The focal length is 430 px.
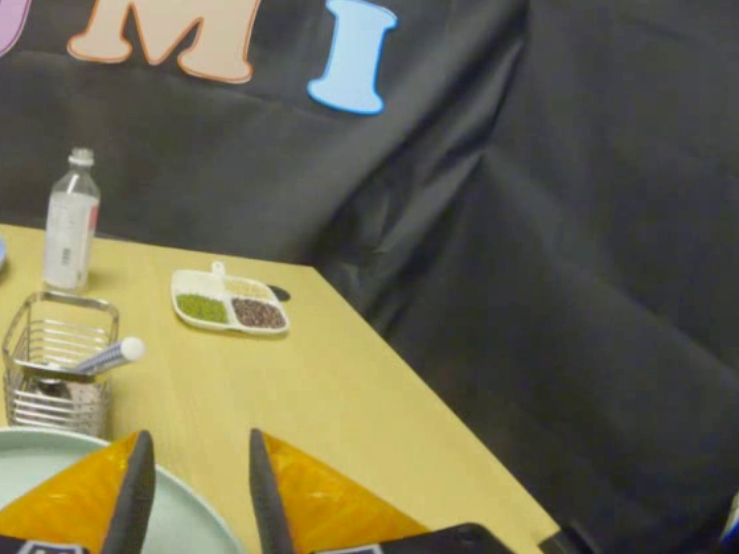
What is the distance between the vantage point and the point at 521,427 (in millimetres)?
936

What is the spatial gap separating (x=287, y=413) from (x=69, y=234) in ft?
1.111

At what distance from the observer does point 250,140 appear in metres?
0.774

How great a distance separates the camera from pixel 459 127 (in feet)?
3.233

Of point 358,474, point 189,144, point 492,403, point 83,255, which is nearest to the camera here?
point 358,474

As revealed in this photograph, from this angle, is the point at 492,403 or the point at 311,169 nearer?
the point at 311,169

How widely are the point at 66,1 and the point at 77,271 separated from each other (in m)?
0.589

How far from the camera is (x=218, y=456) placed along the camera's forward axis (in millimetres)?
318

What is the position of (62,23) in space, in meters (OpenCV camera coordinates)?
(-0.487, -0.533, 0.493)

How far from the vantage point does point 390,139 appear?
0.889 meters

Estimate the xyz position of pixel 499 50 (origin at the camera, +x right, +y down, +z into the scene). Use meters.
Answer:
(0.409, -0.666, 0.987)

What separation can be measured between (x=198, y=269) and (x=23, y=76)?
1.734 ft

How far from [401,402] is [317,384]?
0.337 feet

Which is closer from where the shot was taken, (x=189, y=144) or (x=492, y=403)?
(x=189, y=144)

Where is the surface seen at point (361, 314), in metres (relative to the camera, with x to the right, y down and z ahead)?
(-0.017, 0.103, 1.062)

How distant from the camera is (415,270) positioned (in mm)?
1120

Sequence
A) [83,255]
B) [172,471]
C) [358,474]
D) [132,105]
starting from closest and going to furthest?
[172,471], [358,474], [83,255], [132,105]

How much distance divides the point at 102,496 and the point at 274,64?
84.8 cm

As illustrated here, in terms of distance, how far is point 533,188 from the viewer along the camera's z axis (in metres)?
1.001

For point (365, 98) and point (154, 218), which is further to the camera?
point (365, 98)

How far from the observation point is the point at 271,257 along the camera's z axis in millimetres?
873

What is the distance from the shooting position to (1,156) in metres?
0.540

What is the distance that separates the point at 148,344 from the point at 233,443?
17.5 cm
